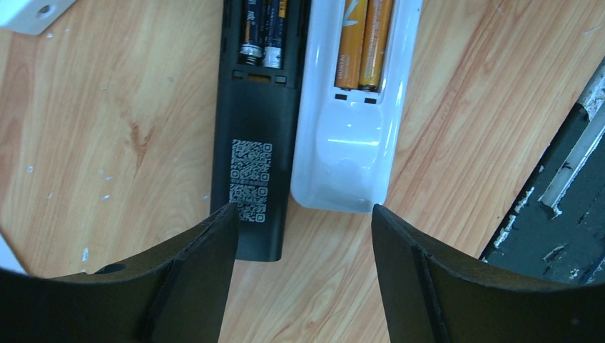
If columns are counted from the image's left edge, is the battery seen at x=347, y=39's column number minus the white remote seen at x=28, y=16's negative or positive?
Positive

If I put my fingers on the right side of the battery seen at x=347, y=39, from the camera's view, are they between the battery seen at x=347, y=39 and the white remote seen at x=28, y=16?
No

